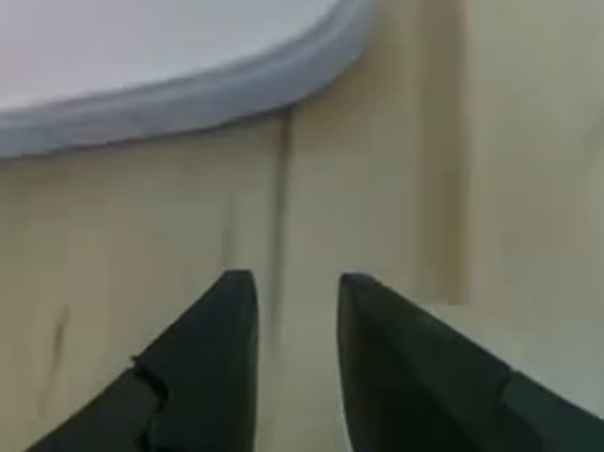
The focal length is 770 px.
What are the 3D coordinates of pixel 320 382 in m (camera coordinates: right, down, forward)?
(0.004, 0.035, 0.179)

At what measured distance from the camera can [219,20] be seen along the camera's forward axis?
18.8 cm

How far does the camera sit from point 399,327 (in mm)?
88

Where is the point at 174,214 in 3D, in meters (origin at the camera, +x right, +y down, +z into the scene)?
(-0.033, -0.003, 0.198)

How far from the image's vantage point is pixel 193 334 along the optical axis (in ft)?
0.276

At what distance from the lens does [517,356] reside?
6.89 inches

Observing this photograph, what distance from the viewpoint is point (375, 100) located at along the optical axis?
20.0 cm

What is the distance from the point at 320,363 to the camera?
0.180 metres

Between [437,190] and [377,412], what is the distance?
10.9 centimetres

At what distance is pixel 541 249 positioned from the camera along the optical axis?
182mm

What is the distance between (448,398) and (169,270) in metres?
0.130

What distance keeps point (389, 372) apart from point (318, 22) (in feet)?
0.390

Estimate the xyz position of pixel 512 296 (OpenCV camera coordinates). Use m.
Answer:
(0.047, 0.016, 0.179)

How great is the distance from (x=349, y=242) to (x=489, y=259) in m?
0.032

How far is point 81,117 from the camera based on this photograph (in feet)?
0.627

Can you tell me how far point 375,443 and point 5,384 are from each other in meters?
0.130

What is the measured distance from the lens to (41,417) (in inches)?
7.29

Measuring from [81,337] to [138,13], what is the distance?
0.278ft
